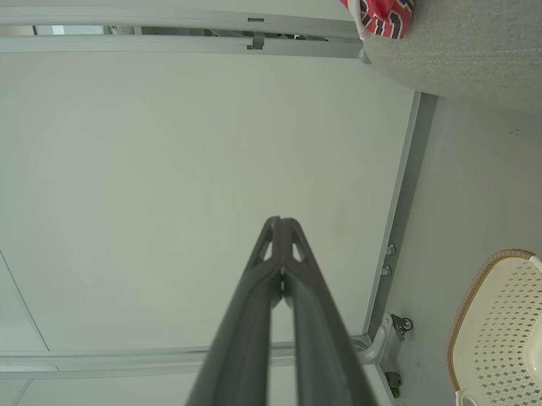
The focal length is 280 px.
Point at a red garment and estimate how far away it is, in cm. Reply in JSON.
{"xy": [387, 14], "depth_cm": 23.2}
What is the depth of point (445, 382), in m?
0.696
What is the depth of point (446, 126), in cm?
68.1
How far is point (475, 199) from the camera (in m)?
0.597
